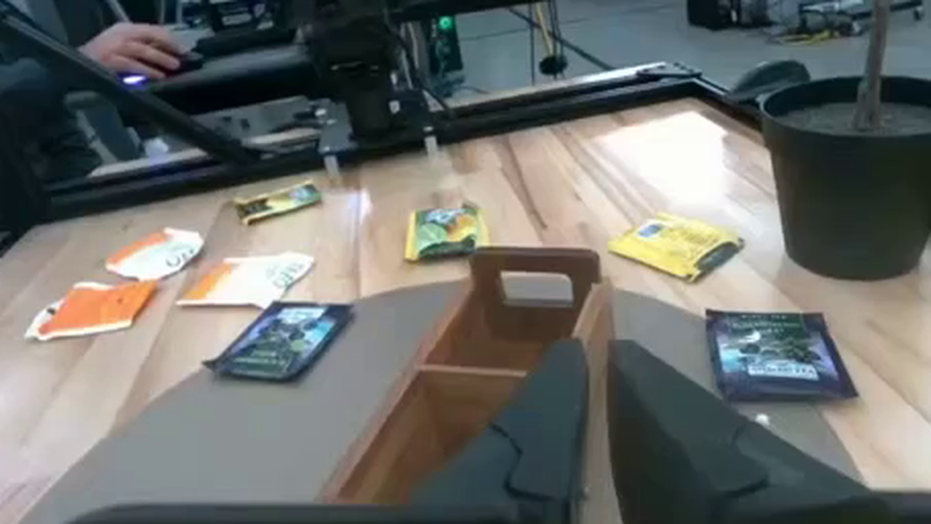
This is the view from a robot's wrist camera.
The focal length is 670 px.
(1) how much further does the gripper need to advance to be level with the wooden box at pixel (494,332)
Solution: Approx. 234 mm
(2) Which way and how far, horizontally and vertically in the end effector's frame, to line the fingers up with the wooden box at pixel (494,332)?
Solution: Left: 35 mm, down: 115 mm
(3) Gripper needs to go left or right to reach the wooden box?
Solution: Left
